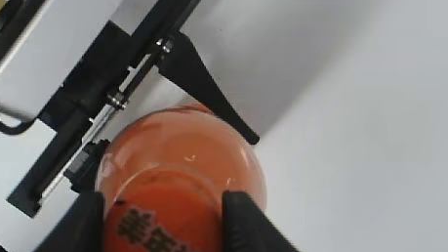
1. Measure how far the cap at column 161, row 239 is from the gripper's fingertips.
1.3 centimetres
